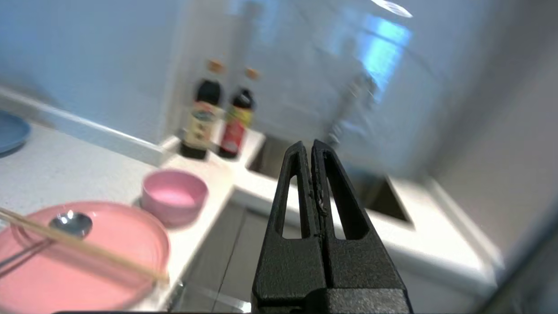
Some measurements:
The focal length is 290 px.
Relative to the camera, pixel (252, 198) sits at a depth of 68.3 centimeters.
The z-distance from the camera to pixel (123, 76) is 57.5 centimeters.
Pixel (403, 186) is at a depth of 104.3 centimeters.
In camera coordinates, pixel (56, 197) has a depth of 46.6 centimeters.
In terms of distance to the camera, between pixel (68, 292) and pixel (383, 112) the larger belongs to pixel (383, 112).
The actual distance between pixel (68, 292) and pixel (56, 197) is close to 20.5 centimeters.
